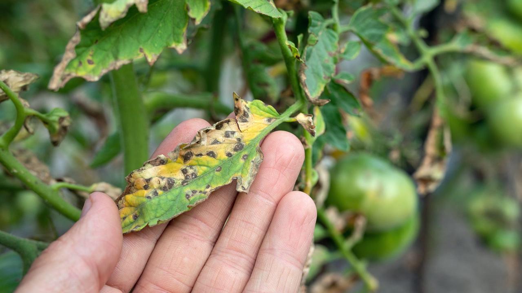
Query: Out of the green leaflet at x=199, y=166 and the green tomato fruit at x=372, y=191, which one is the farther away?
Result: The green tomato fruit is deeper.
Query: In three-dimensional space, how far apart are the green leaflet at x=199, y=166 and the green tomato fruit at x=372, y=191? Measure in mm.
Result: 190 millimetres or so.
